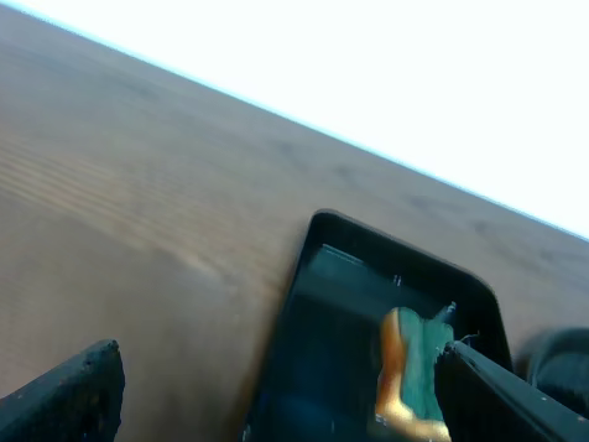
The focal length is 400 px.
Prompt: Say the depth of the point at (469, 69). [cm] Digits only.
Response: 52

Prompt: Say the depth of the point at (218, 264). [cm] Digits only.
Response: 33

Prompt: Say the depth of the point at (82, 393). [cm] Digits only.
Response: 8

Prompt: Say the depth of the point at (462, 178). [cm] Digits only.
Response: 62

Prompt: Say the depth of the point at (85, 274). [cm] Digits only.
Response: 28

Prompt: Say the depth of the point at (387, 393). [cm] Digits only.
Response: 27

